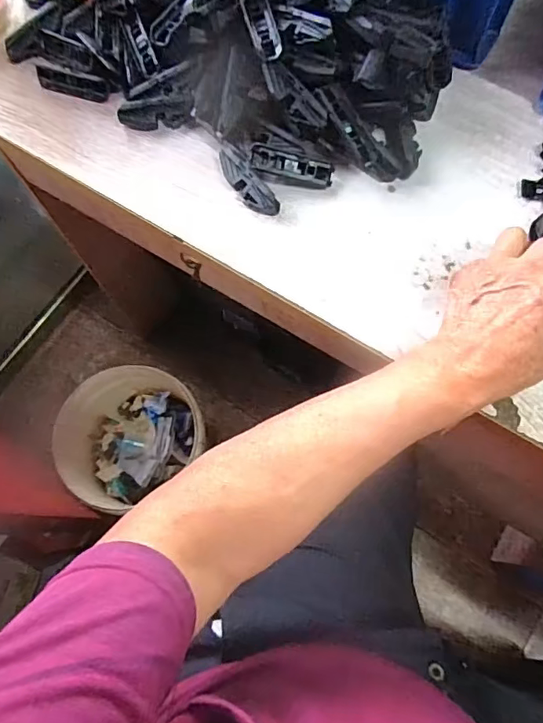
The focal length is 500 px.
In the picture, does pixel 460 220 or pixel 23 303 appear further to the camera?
pixel 23 303

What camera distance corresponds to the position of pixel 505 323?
0.334 metres

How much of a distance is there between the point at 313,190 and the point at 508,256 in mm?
174

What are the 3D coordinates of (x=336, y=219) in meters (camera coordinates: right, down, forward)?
(0.056, -0.123, 0.434)

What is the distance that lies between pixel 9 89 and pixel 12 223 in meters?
1.048

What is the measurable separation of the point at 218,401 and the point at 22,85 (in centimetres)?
77.4

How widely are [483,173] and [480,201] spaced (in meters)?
0.028

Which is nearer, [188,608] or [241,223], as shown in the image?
[188,608]

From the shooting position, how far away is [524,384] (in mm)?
336

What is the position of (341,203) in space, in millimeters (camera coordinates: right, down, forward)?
(61, -138, 438)

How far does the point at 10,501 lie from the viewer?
50.26 inches

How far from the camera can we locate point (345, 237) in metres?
0.430

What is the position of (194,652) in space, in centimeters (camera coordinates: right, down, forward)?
(-6.6, 25.1, 43.3)

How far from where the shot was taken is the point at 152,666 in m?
0.241

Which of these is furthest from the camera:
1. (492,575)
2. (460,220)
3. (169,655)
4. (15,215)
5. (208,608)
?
(15,215)

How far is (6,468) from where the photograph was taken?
1.252 m

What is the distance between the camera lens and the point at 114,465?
105.3cm

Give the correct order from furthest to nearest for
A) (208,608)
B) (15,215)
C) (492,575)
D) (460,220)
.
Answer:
(15,215), (492,575), (460,220), (208,608)

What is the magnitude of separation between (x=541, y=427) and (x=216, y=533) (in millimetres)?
249

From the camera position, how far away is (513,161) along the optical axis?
44.3 cm

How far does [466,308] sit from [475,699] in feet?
1.517

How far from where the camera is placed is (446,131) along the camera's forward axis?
0.455 metres

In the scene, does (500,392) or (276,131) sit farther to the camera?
(276,131)
